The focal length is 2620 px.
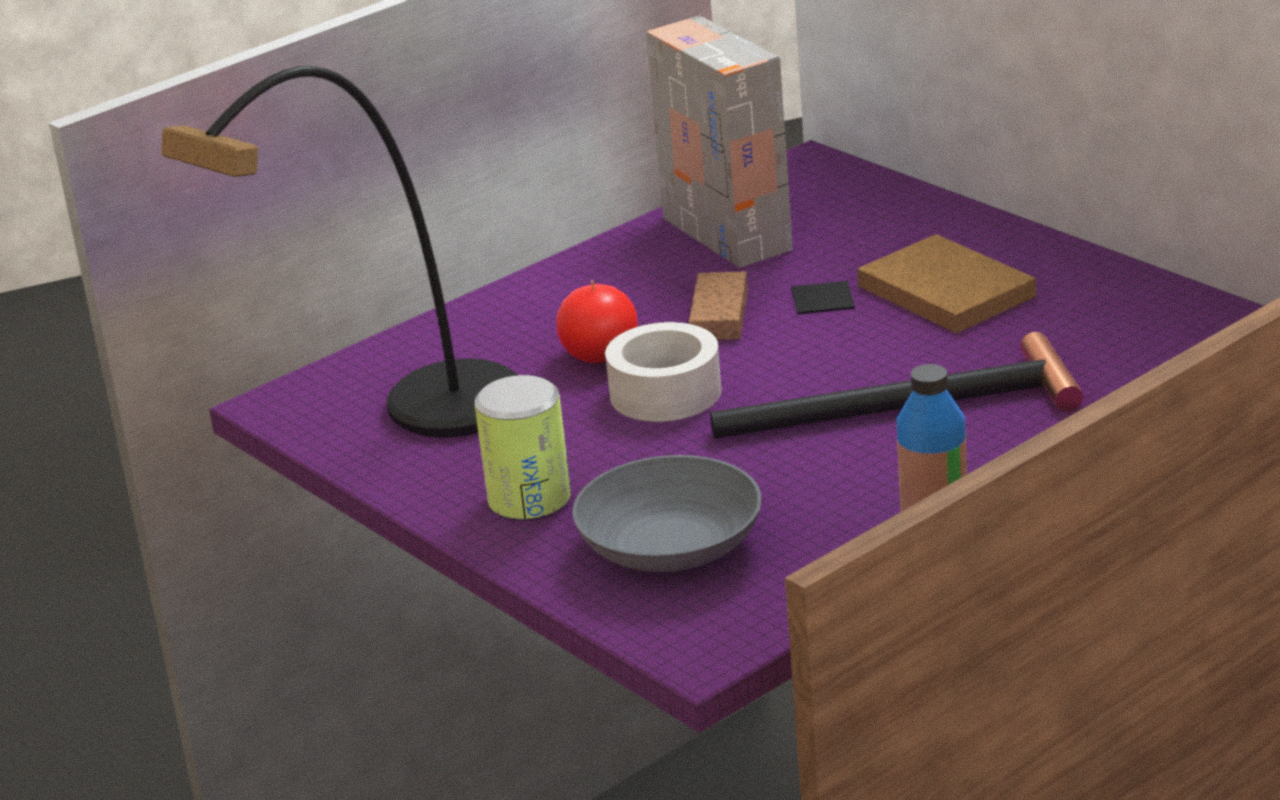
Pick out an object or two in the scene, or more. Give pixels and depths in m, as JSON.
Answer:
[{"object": "box", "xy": [720, 303], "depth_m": 2.593}]

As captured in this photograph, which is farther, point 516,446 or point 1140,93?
point 1140,93

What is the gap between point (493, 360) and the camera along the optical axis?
2.578m

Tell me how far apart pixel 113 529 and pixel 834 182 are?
5.371ft

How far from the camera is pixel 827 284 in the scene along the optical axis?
2.651m

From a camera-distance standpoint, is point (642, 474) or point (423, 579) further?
point (423, 579)

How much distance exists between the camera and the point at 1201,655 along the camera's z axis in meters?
2.235

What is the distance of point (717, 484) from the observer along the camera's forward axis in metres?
2.291

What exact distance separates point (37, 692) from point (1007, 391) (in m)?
1.787

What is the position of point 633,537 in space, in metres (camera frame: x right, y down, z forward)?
(-0.006, 0.119, 2.264)

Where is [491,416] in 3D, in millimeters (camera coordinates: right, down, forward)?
(-128, 14, 2262)

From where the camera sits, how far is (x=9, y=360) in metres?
4.598

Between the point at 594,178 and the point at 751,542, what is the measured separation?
874 mm

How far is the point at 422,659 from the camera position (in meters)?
3.092

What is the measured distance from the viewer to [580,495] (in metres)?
2.260

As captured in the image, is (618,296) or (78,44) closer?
(618,296)

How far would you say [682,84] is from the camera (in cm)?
268.7

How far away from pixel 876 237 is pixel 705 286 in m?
0.221
